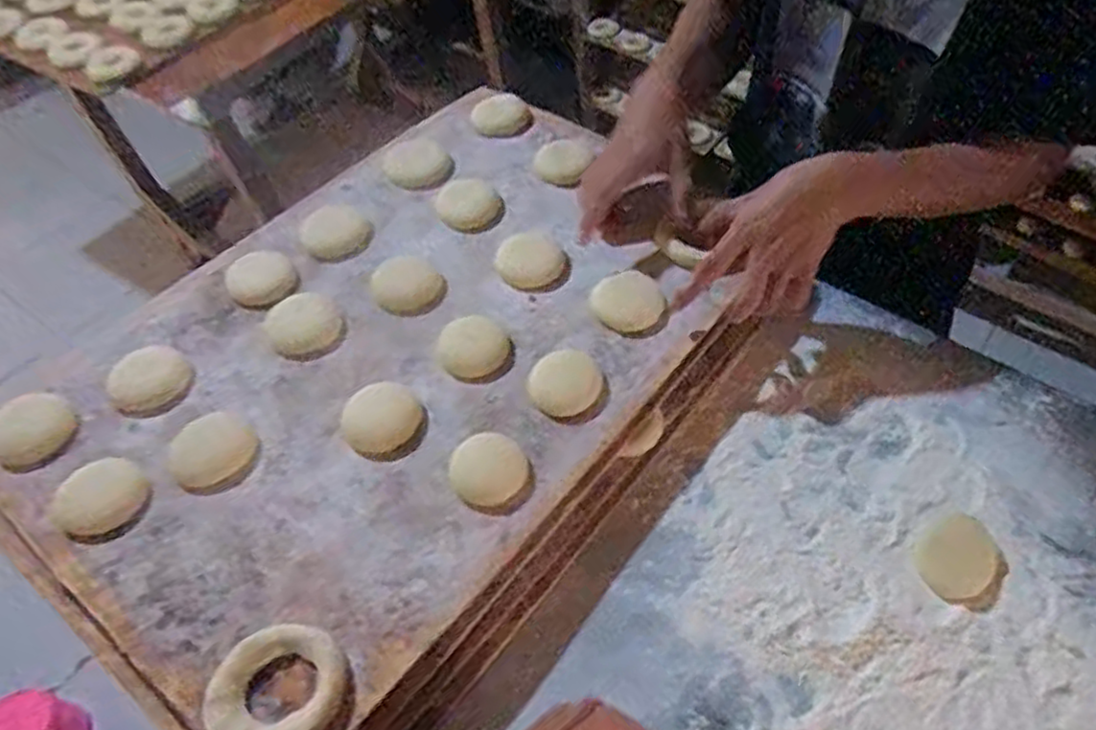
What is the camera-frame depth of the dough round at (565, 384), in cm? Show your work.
Edge pixels: (526, 385), (604, 385)
True span across the view ≈ 6.3 cm
Span in pixels = 604 - 526 = 78 px
Focal length ≈ 710 px
Depth = focal length × true span / span in pixels = 710 × 6.3 / 78 = 57.3 cm
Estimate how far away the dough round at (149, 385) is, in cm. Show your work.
Edge pixels: (105, 379), (193, 379)
True span across the view ≈ 7.1 cm
Span in pixels = 193 - 105 = 88 px
Depth = focal length × true span / span in pixels = 710 × 7.1 / 88 = 57.3 cm
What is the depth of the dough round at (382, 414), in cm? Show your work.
Edge pixels: (340, 419), (424, 419)
True span across the view ≈ 6.5 cm
Span in pixels = 424 - 340 = 84 px
Depth = focal length × true span / span in pixels = 710 × 6.5 / 84 = 54.9 cm
